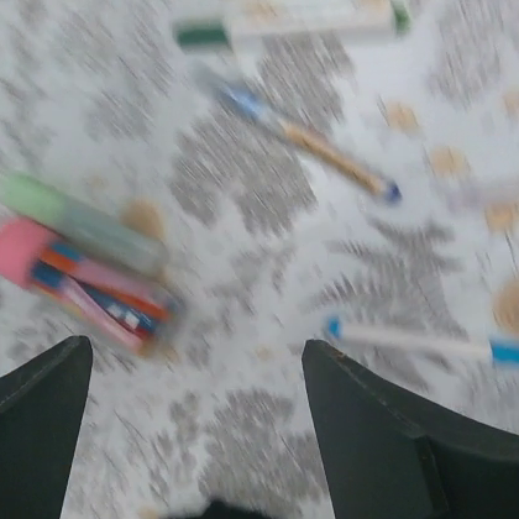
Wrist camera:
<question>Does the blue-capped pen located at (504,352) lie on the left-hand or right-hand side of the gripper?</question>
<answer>Looks like right.</answer>
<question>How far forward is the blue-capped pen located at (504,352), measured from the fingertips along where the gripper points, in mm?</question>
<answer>Roughly 72 mm.</answer>
